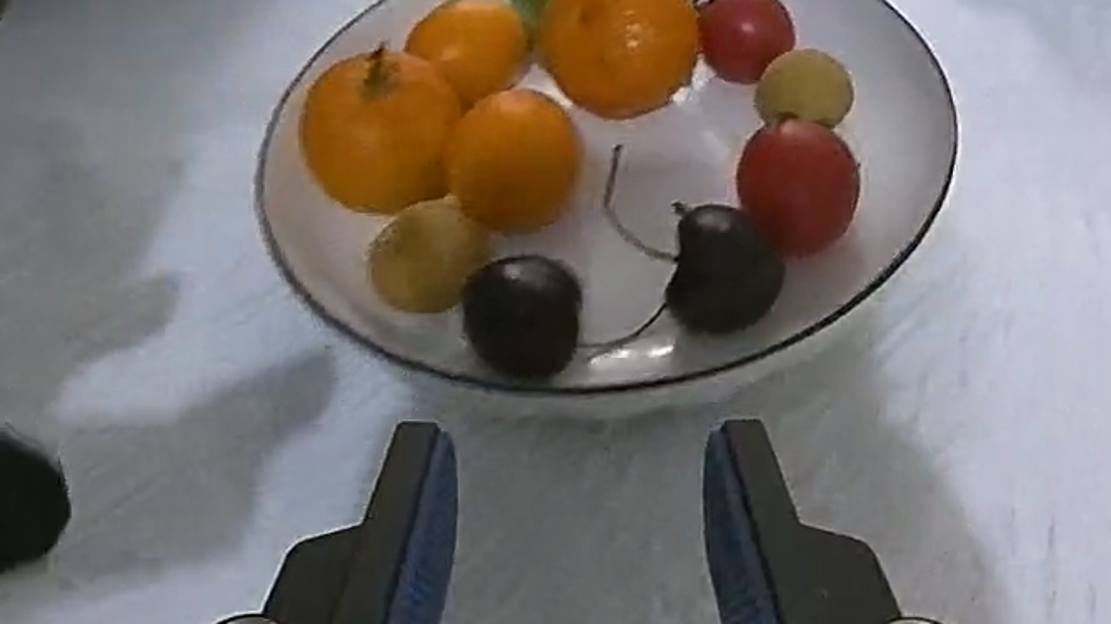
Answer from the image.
If you stood in front of the camera facing into its lens, which hand would be on the side of the red tomato at (800, 178): left or right?
left
Which way should the small yellow-green fruit at (808, 80) slide to get closer to the centre of the photo, right or left?
left
If the small yellow-green fruit at (808, 80) slid sideways at a constant speed, which way, left or right, would get it out of the photo sooner?
right
